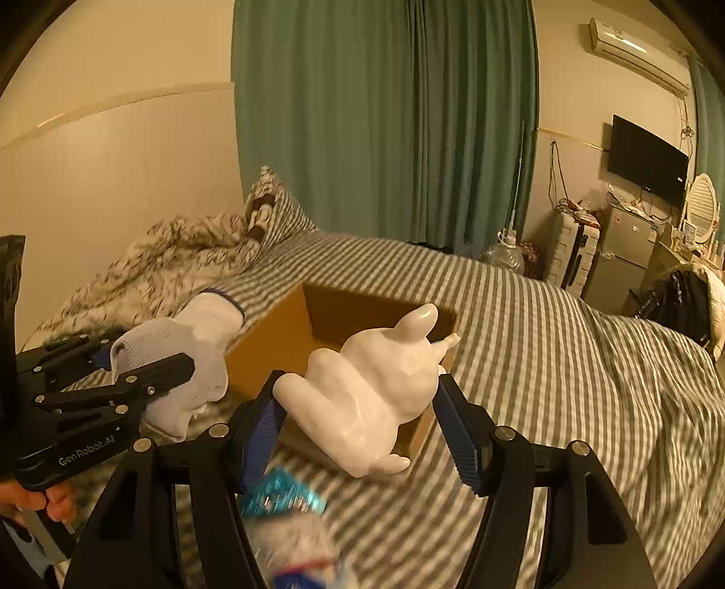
Operator: So how far away from us is the glossy white rabbit figurine at column 376, row 390 in this picture in metres? Return JSON.
Robot: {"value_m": 0.099}
Operator: From this vantage point, how far off is pixel column 334, row 102 in metres? Return JSON.
Robot: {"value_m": 1.033}
Operator: Who's closer to the camera, pixel column 553, row 120 or the box at column 277, row 345? Return JSON.
Robot: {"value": "box at column 277, row 345"}
Operator: Pixel column 261, row 512 or pixel column 570, row 205: which one is farther away from the camera? Return JSON.
Robot: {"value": "pixel column 570, row 205"}
